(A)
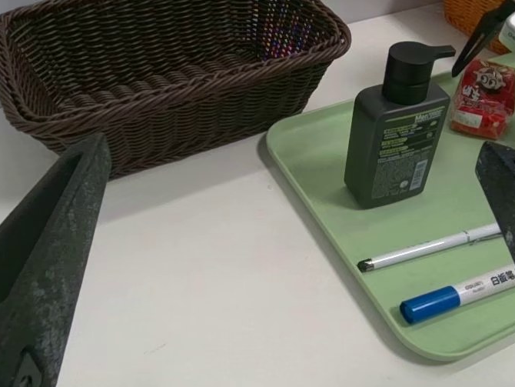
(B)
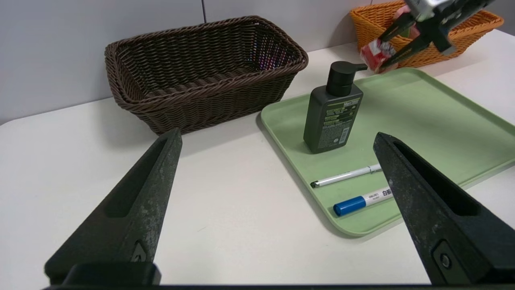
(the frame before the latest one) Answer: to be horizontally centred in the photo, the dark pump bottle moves left.
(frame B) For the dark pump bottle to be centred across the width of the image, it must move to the left.
